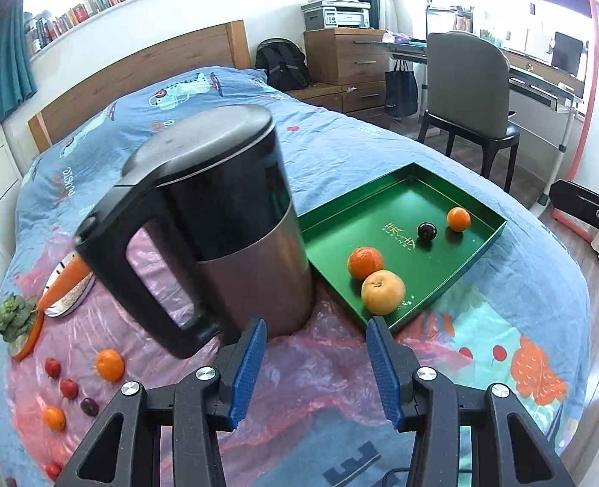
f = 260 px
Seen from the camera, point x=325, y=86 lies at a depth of 61.4 in.
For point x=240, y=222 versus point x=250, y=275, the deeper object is point x=250, y=275.
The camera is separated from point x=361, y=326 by 10.9 in.
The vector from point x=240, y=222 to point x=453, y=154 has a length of 72.3 in.
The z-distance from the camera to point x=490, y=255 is 12.8 in.
